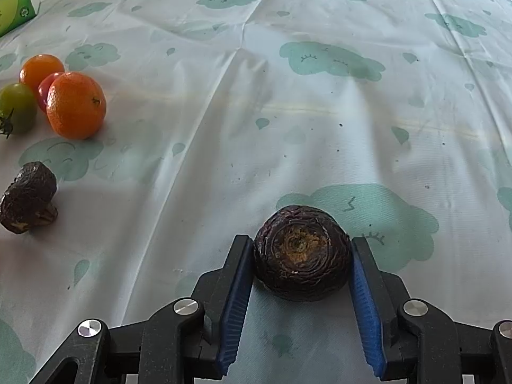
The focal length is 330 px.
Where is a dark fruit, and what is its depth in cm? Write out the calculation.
Position in the image: (304, 257)
Endpoints: (255, 253), (351, 253)
Size in the image = 351 - 255 = 96 px
True size ≈ 3.3 cm
Distance = focal length · true size / size in the image = 330 · 3.3 / 96 = 11.3 cm
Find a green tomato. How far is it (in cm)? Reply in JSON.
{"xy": [19, 114], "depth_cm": 15.5}
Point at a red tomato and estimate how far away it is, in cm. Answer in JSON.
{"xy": [42, 99], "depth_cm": 16.4}
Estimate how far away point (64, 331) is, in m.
0.097
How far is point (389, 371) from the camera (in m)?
0.063
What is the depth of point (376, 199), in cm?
14.5
